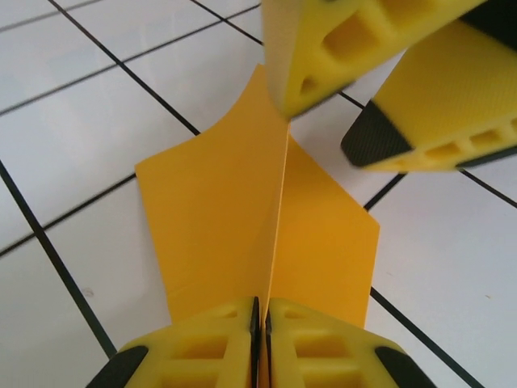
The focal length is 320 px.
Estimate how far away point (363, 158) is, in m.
0.114
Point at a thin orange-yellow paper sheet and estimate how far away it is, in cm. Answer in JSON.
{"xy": [220, 214], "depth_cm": 16.2}
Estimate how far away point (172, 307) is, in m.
0.138
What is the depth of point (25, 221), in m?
0.159
